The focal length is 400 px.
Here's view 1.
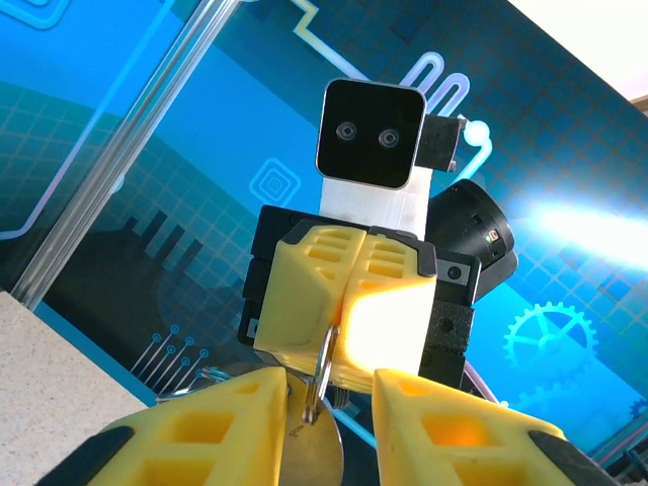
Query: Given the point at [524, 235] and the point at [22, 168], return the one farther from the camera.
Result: point at [524, 235]
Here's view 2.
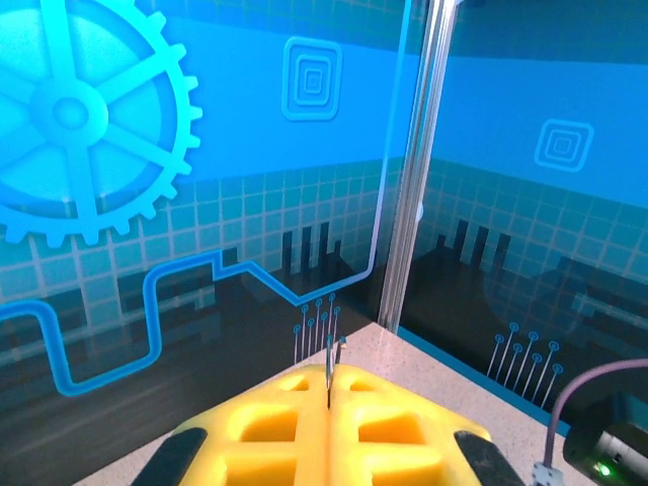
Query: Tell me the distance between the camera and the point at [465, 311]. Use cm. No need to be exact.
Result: 82
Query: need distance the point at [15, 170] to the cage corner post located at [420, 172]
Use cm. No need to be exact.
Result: 66
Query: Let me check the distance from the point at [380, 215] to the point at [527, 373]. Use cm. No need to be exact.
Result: 42
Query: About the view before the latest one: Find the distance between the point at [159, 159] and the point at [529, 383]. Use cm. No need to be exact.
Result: 77
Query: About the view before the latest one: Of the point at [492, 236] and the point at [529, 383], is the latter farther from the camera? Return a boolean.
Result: true
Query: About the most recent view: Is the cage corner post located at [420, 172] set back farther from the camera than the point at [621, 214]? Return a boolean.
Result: true
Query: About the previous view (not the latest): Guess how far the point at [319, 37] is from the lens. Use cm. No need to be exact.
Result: 64
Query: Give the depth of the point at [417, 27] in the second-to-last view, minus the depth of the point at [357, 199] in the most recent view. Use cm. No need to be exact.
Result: -13
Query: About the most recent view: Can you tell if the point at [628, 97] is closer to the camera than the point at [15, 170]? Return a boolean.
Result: false
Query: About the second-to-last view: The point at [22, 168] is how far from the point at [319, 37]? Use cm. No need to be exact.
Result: 49
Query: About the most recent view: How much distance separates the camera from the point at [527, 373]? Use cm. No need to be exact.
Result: 76
